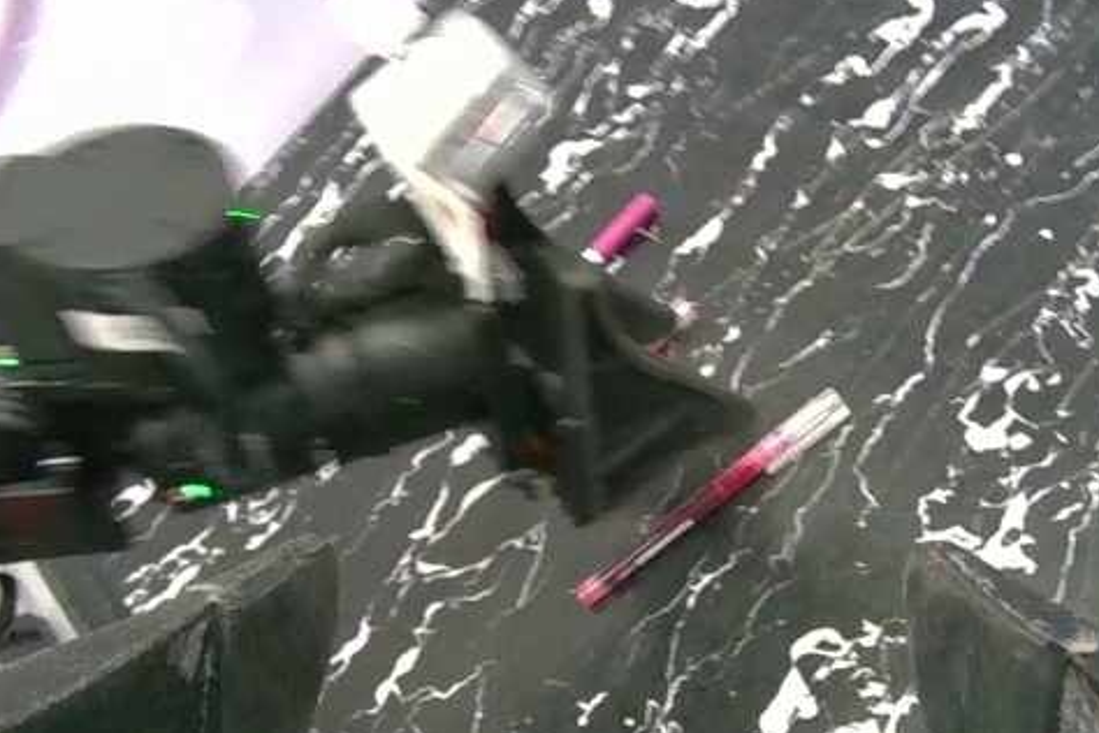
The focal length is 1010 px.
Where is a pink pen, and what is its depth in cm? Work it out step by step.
Pixel: (814, 421)
Endpoints: (580, 597), (842, 400)
Size in pixels = sqrt((842 - 580)^2 + (597 - 400)^2) = 328 px
Real size ≈ 14.2 cm
Distance from the camera = focal length * real size / size in pixels = 1010 * 14.2 / 328 = 43.7 cm
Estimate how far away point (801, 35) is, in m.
0.57
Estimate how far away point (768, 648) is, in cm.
39.6
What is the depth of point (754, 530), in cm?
42.6
